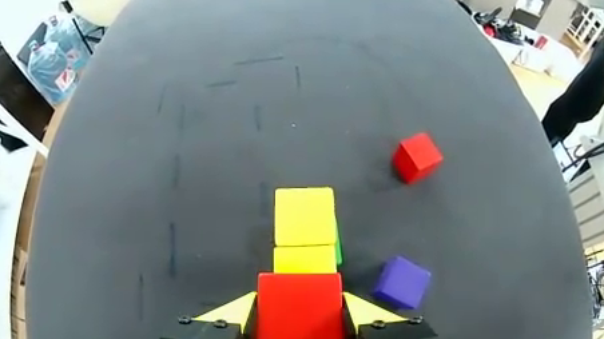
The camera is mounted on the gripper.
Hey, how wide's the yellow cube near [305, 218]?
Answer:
Roughly 0.030 m.
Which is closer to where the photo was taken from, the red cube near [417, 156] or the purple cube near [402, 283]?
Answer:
The purple cube.
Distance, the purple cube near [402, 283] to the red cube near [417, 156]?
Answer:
Roughly 0.107 m.
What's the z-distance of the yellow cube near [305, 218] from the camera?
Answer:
Roughly 0.142 m.
